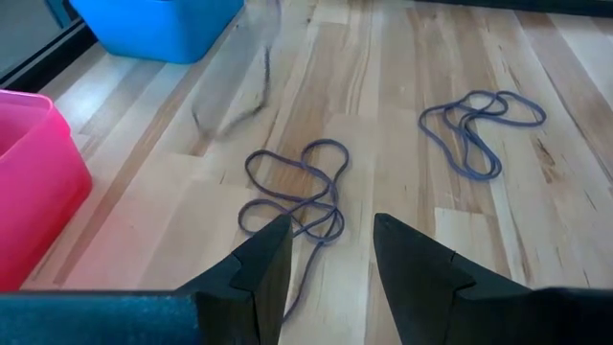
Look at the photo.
the blue basket near (163,30) gripper-relative location: left by 148 mm; up by 85 mm; forward by 223 mm
gripper tip distance to the pink basket near (45,178): 183 mm
